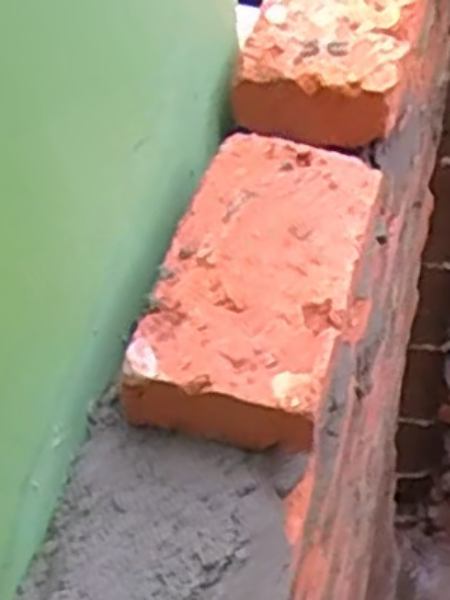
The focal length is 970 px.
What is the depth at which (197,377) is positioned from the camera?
18.57 inches

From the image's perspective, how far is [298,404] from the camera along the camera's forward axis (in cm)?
46.2

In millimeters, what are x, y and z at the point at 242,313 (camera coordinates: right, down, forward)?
(9, 7, 499)

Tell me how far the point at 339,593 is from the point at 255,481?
1.606 meters

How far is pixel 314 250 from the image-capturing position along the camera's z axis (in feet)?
1.732

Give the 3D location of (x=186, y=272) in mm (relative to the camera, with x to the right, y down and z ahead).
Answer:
(-20, -14, 517)

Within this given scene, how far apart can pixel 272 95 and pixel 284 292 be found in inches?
6.56

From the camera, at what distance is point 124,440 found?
1.651 ft

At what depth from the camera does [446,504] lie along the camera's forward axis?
6.875ft

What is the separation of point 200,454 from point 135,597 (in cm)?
8.4

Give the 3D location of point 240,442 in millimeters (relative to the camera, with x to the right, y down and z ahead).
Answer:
(8, 73, 495)

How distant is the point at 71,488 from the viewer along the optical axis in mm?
487

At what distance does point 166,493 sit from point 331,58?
0.988 feet

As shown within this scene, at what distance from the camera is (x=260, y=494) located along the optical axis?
0.479m

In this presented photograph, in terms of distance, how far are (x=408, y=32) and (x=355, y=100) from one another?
77 mm

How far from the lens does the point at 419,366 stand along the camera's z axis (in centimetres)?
178.8

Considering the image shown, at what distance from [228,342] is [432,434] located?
60.62 inches

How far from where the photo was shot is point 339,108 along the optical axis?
0.614 m
